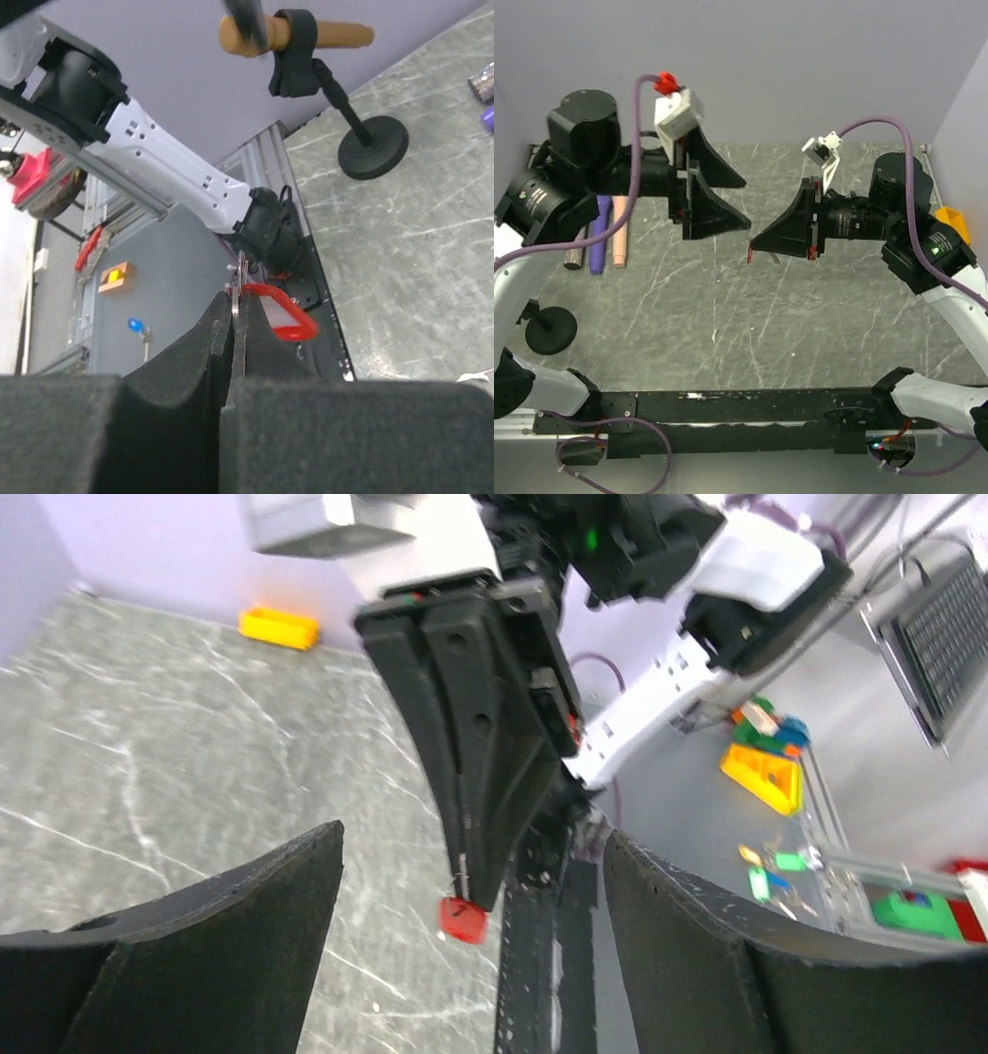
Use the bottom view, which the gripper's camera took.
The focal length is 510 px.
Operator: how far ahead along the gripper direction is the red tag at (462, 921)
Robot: 1.1 centimetres
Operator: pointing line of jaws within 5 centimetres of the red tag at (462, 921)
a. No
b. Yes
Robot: a
